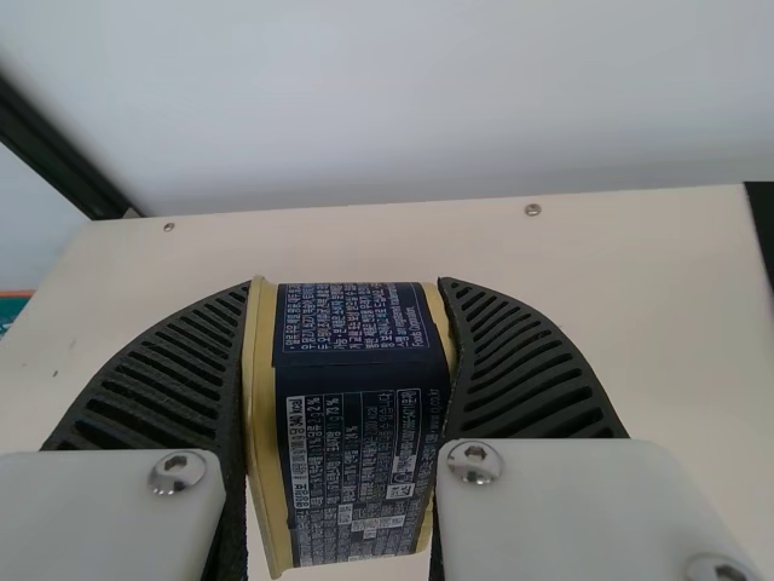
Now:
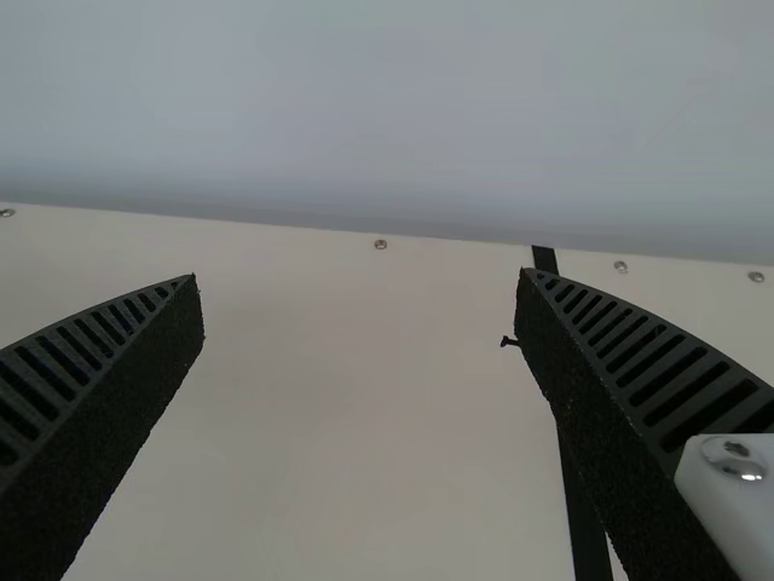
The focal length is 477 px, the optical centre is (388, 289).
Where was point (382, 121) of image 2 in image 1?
[519, 59]
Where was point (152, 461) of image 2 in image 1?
hidden
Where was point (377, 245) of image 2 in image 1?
[529, 211]
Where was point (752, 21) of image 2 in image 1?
out of view
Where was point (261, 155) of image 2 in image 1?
[384, 128]
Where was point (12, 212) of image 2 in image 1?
[172, 226]
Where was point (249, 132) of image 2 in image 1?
[367, 105]
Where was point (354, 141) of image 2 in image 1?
[487, 90]
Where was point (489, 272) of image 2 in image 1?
[681, 231]
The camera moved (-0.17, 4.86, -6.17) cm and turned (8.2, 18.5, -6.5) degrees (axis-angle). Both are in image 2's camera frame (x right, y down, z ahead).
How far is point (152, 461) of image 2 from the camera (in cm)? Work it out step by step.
Match in image 1: hidden, so can't triangulate
Depth: about 35.2 cm
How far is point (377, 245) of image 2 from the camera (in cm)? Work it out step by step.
Match in image 1: (529, 211)
Lens distortion: small
Corrected for the turn = (529, 211) rotated by (-8.2, -18.5, 6.5) degrees = (374, 289)
Shift in y = 289 - 245 = 44 px
Pixels from centre = 289 - 289 = 0 px
Depth = (focal length * move down - pixels from centre * move ahead) / shift = (477 * 4.86 - 0 * (-6.17)) / 44 = (2318.22 - 0) / 44 = 2318.22 / 44 = 52.7 cm
